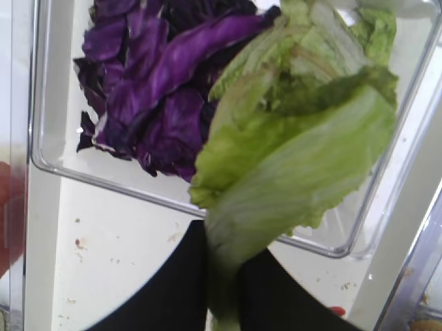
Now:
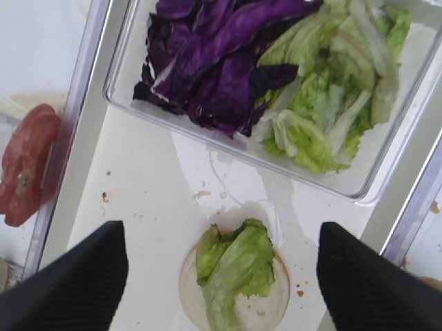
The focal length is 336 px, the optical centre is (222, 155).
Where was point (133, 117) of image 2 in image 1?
[90, 161]
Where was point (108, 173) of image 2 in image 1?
[77, 220]
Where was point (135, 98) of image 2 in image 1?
[80, 148]
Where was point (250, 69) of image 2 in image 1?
[199, 106]
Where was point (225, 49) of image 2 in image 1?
[163, 89]
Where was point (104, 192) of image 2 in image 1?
[77, 239]
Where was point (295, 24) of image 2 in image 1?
[247, 46]
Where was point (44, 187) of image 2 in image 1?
[10, 246]
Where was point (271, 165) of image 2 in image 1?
hidden
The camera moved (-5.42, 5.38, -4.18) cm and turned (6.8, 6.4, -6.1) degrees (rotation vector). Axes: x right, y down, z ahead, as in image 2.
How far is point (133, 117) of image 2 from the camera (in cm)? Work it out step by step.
Match in image 1: (90, 161)
Lens distortion: small
With the camera's turn undone = (90, 161) rotated by (-6.8, -6.4, 6.1) degrees = (41, 185)
Shift in x = 41 − 133 = -92 px
Pixels from centre = 41 − 222 = -181 px
Depth = (focal length × move right − pixels from centre × move ahead) / shift = (336 × (-5.42) − (-181) × (-4.18)) / (-92) = (-1821.12 − 756.58) / (-92) = -2577.7 / (-92) = 28.0 cm
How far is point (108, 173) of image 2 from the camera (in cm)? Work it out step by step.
Match in image 1: (77, 220)
Lens distortion: small
With the camera's turn undone = (77, 220) rotated by (-6.8, -6.4, 6.1) degrees = (16, 248)
Shift in x = 16 − 108 = -92 px
Pixels from centre = 16 − 222 = -206 px
Depth = (focal length × move right − pixels from centre × move ahead) / shift = (336 × (-5.42) − (-206) × (-4.18)) / (-92) = (-1821.12 − 861.08) / (-92) = -2682.2 / (-92) = 29.2 cm
